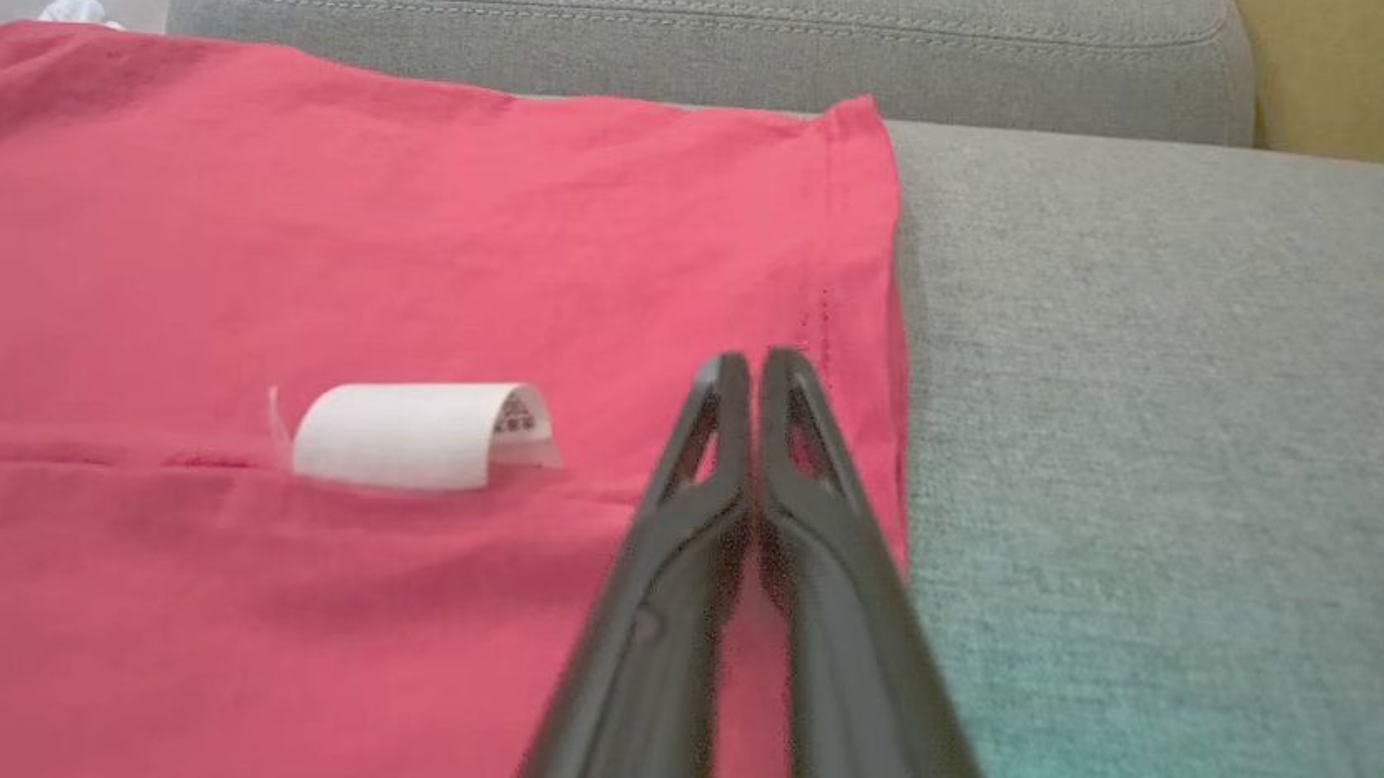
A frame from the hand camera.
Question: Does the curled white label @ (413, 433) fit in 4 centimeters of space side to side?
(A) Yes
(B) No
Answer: A

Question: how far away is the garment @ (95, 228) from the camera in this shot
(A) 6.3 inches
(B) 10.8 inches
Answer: A

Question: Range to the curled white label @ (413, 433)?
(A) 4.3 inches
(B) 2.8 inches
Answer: A

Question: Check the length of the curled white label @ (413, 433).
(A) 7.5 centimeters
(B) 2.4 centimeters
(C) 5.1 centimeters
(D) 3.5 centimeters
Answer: D

